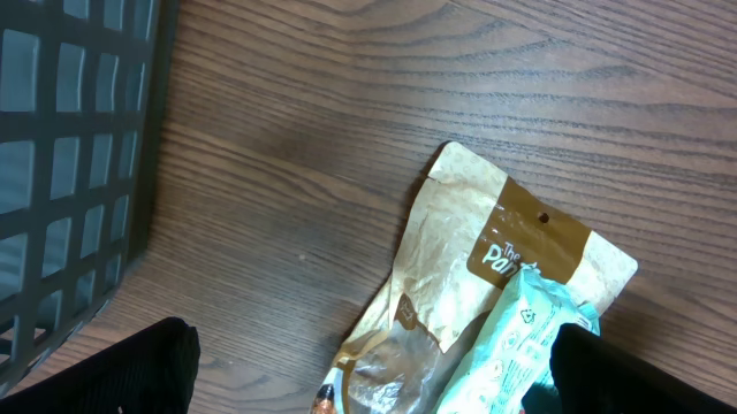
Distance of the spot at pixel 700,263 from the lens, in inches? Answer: approximately 9.7 inches
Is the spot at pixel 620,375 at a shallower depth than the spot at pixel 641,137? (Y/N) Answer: Y
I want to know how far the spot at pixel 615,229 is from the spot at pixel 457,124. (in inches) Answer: approximately 5.0 inches
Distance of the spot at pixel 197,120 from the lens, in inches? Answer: approximately 9.6 inches
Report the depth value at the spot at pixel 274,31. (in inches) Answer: approximately 9.0 inches
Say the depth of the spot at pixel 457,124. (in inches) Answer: approximately 9.3 inches
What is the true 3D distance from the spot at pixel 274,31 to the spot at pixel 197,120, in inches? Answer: approximately 3.0 inches
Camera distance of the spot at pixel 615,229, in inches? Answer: approximately 9.7 inches
